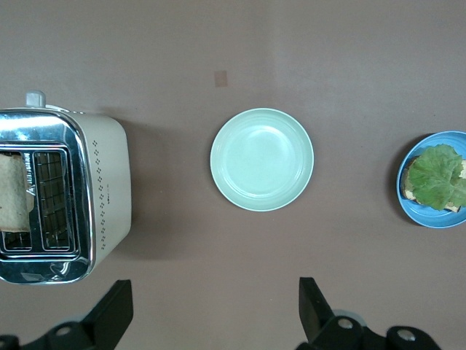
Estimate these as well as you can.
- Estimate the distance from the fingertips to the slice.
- Around 0.366 meters
